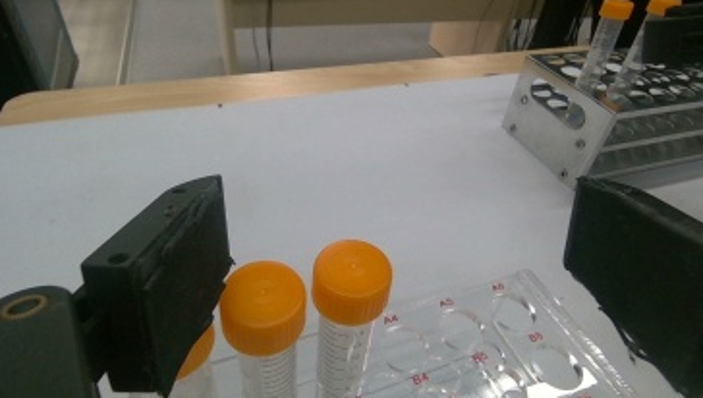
### Is the spot at (281,265) or the spot at (111,196) the nearer one?
The spot at (281,265)

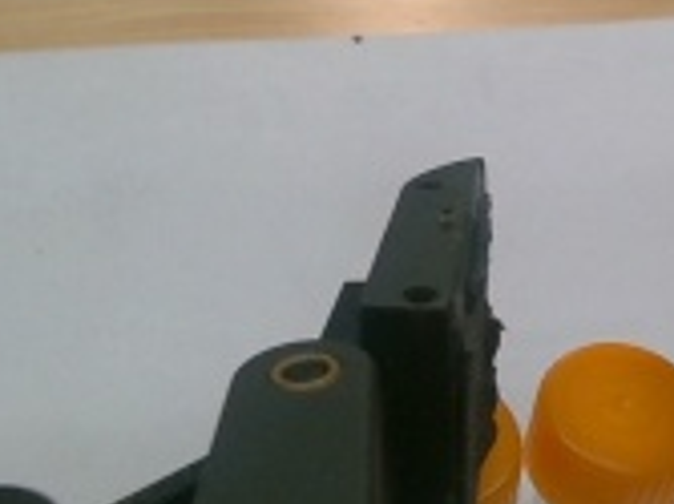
### Is the spot at (615,417) or the spot at (119,461) the nearer one?
The spot at (615,417)

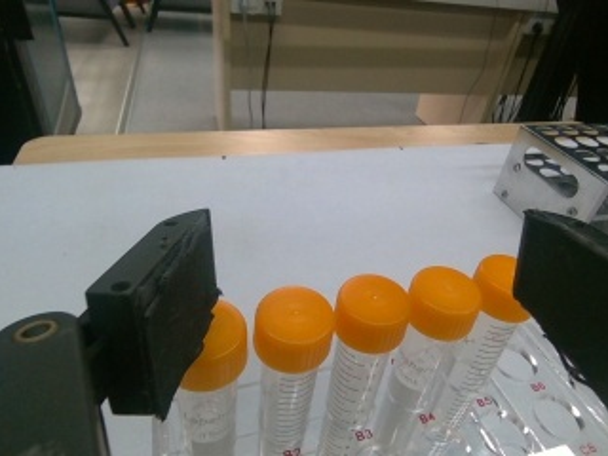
### Is the spot at (589,257) or the spot at (94,255) the nearer one?
The spot at (589,257)

